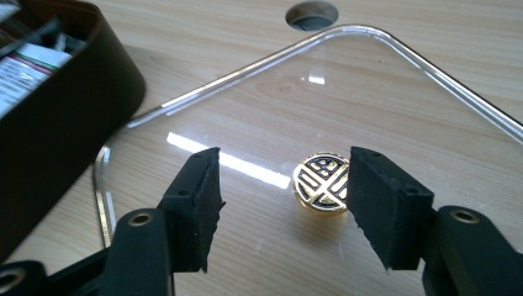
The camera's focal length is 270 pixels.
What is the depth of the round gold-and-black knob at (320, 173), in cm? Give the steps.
Actual size ≈ 3.2 cm
Edges: (319, 211), (321, 153)
Apparent size = √((321 - 319)² + (211 - 153)²) = 58 px
Distance = focal length · actual size / apparent size = 270 · 3.2 / 58 = 14.9 cm
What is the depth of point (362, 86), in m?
0.200
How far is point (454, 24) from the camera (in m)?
0.223
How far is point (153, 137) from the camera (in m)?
0.200
